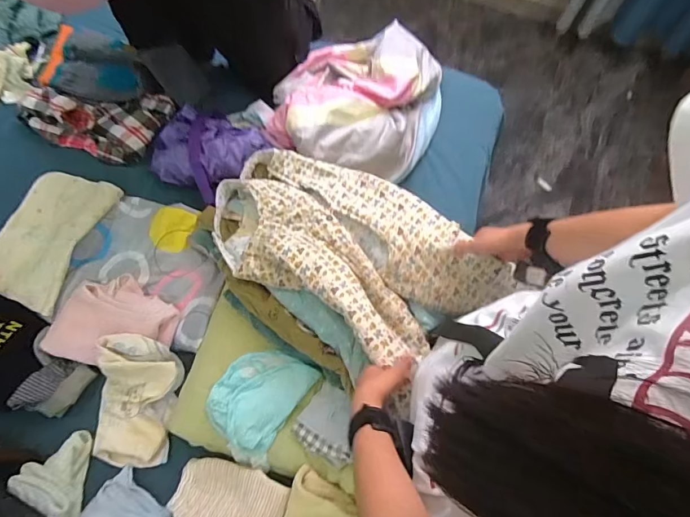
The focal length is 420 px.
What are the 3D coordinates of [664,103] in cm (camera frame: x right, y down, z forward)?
(127.0, -61.3, 167.6)

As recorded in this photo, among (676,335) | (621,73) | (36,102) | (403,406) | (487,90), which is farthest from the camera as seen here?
(621,73)

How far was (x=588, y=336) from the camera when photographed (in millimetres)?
270

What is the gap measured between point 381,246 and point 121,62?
0.830 m

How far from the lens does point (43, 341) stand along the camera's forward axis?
0.781 m

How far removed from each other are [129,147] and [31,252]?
29.9cm

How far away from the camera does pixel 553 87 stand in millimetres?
1803

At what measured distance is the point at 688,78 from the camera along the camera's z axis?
1.685 metres

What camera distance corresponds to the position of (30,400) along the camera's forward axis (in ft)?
2.485

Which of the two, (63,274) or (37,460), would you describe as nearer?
(37,460)

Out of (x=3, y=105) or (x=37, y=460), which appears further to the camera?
(x=3, y=105)

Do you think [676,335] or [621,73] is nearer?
[676,335]

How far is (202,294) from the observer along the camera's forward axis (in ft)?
2.719

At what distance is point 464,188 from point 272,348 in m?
0.604

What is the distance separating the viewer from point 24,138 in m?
0.976

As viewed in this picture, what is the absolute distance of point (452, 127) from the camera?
107.1cm

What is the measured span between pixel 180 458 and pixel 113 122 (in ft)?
2.412

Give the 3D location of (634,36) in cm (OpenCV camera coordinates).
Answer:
(118.4, -90.5, 174.1)

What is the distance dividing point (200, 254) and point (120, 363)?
0.841 ft

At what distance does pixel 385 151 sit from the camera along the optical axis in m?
0.936

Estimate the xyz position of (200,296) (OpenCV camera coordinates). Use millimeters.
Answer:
(-280, 76, 826)

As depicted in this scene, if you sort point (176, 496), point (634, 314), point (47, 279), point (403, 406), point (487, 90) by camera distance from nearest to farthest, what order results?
point (634, 314), point (403, 406), point (176, 496), point (47, 279), point (487, 90)

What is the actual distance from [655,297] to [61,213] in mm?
1060
